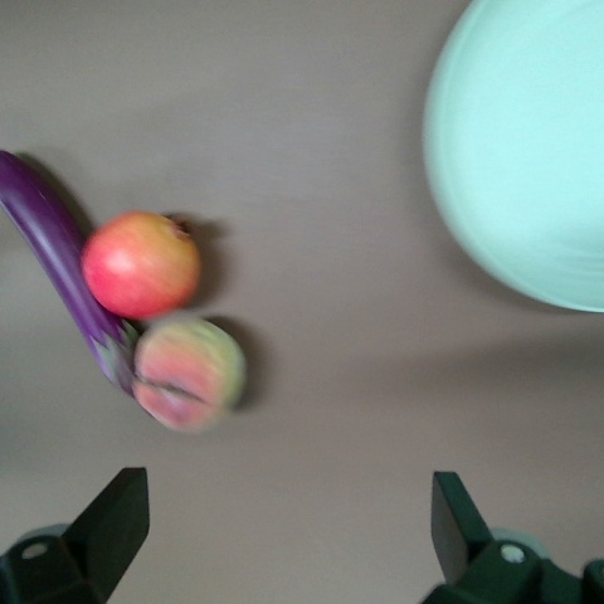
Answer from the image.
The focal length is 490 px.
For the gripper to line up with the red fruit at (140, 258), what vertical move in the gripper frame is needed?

up 7.1cm

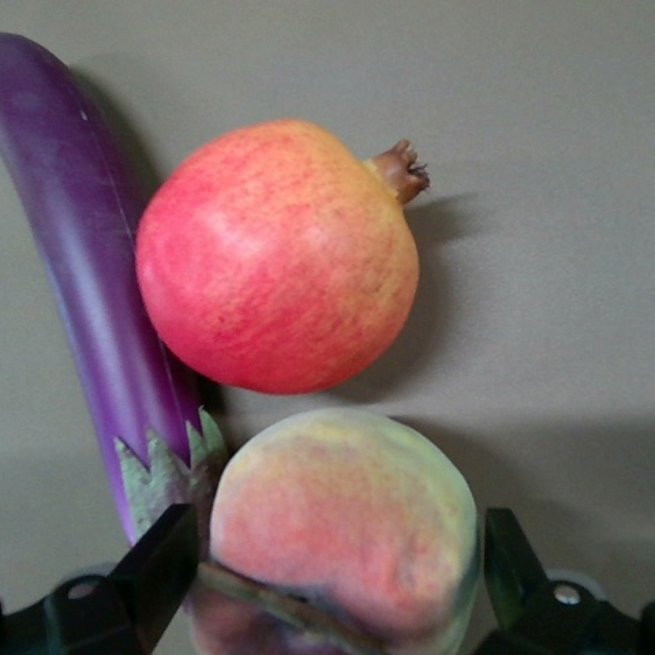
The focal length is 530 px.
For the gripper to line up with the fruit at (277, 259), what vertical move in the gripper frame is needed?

up 8.0cm

